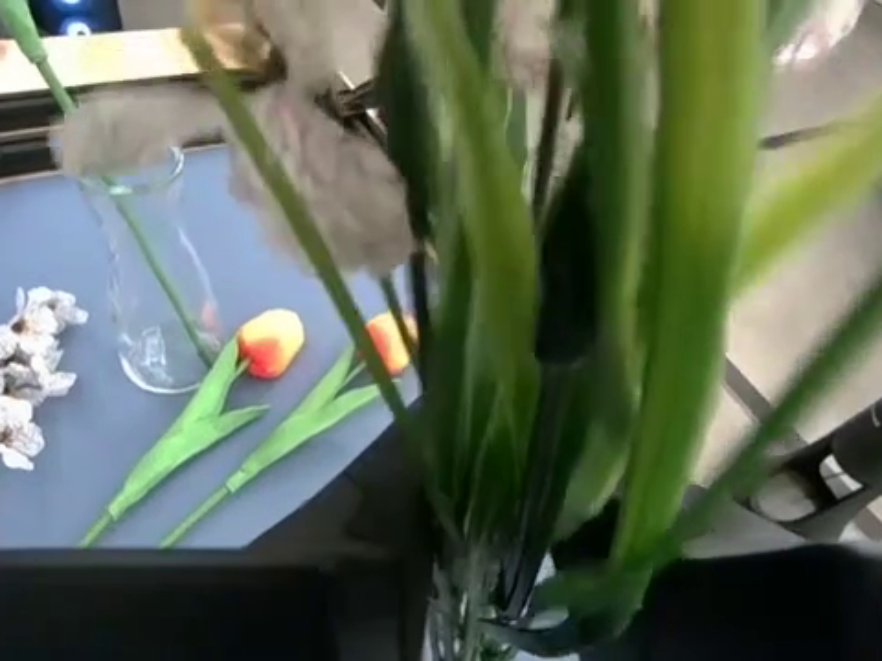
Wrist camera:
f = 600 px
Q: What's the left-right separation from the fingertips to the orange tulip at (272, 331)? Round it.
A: About 0.11 m to the left.
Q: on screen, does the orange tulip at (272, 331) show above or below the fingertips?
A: In the image, the orange tulip at (272, 331) is above the fingertips.
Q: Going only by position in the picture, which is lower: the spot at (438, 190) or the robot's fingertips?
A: The robot's fingertips are lower in the picture.
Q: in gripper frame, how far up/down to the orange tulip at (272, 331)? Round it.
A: You'd move 0.07 m down.
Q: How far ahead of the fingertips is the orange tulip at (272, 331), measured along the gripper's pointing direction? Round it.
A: 0.23 m ahead.
